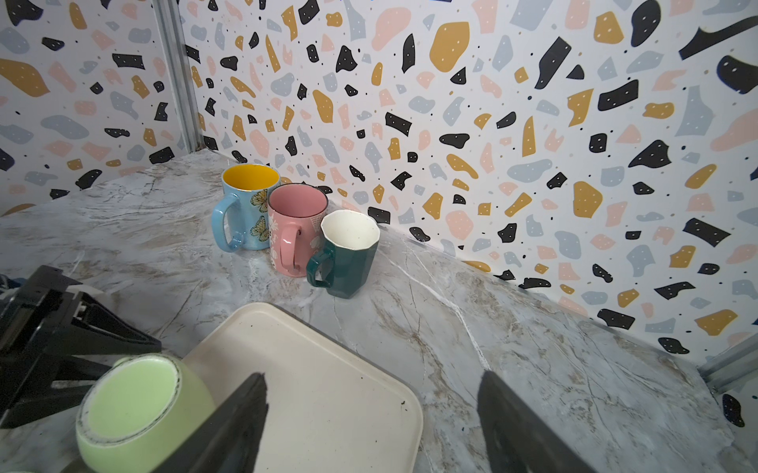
**Question:** To centre the handle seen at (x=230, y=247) by extending the frame, which side should I extend, left or right?
A) left
B) right
**Answer:** A)

**Question:** Right or left: which direction should I push the handle to widen its gap from the photo's centre line?
A) left
B) right
**Answer:** A)

**Question:** To grab the mug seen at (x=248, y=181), should the gripper head left or right in the camera's view?
A) right
B) left
**Answer:** B)

